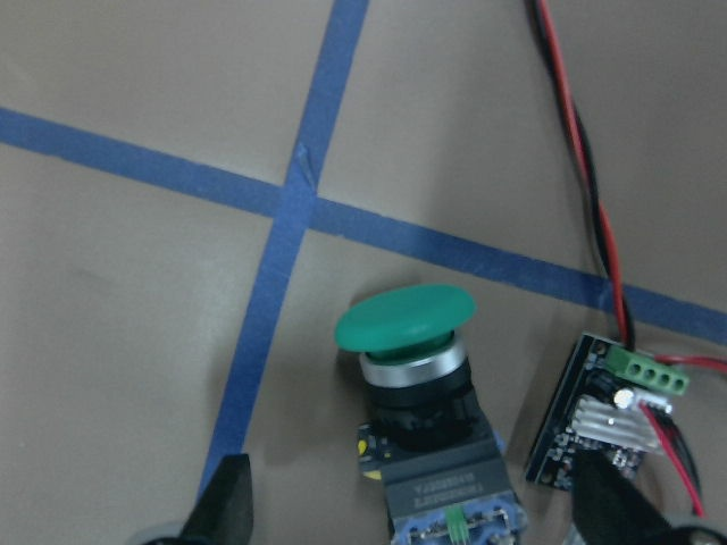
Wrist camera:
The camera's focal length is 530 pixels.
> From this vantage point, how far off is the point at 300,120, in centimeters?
15.6 cm
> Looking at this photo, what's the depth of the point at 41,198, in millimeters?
156 mm
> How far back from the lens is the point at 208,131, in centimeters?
15.6 cm
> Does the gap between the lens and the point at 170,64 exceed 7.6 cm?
yes
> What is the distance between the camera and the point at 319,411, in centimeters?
16.6 cm
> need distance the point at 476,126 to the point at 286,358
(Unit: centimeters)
9.1 cm
